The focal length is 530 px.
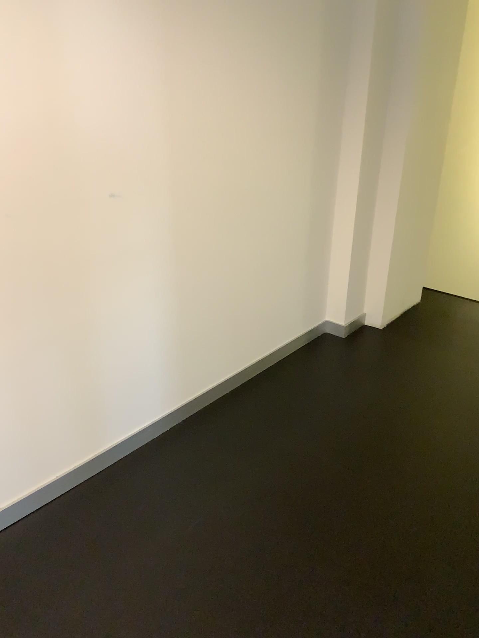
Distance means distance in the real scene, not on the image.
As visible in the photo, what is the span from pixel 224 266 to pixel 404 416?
1.09 metres

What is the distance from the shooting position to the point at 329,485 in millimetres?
2066

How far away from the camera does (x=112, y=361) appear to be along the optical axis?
2.04 metres

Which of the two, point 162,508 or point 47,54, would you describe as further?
point 162,508

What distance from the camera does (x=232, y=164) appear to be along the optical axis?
2248 millimetres

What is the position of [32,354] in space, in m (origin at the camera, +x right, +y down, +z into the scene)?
(-0.69, 0.12, 1.77)

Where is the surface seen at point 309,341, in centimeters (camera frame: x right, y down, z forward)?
(41, 14, 316)

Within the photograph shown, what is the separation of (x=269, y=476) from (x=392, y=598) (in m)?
0.64

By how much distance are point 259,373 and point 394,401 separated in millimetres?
695

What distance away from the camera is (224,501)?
199cm

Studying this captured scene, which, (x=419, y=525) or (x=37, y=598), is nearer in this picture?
(x=37, y=598)

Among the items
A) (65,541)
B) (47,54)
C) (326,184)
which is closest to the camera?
(47,54)

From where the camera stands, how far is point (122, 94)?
1750 millimetres

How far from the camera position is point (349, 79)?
105 inches

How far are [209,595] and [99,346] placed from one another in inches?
36.5

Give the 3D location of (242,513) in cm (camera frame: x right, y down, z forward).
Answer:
(1, 71, 193)

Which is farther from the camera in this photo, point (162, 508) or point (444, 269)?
point (444, 269)

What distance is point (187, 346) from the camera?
236 cm

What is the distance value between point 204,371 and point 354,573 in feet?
3.64

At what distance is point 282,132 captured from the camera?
244cm

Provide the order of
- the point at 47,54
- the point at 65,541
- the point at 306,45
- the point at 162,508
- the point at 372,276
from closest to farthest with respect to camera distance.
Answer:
the point at 47,54, the point at 65,541, the point at 162,508, the point at 306,45, the point at 372,276

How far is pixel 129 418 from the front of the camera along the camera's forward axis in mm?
2199

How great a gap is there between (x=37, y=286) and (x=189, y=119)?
33.3 inches
